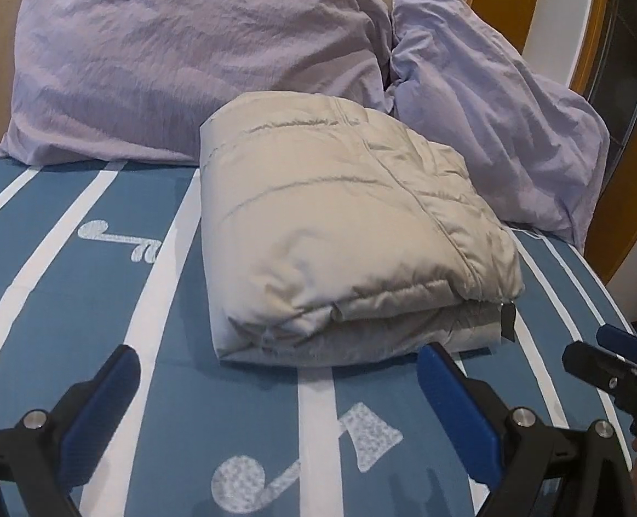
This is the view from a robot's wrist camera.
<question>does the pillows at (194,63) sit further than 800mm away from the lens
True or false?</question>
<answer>False</answer>
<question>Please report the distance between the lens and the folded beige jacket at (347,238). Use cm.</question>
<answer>I'd say 20.8cm.</answer>
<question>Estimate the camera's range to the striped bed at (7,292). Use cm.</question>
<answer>Maybe 20.3cm.</answer>
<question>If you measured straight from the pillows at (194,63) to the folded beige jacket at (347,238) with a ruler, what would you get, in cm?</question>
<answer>I'd say 33.3cm.</answer>
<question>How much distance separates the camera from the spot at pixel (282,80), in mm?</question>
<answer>It's about 399mm away.</answer>
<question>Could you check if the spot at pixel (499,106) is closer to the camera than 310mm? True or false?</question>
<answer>False</answer>
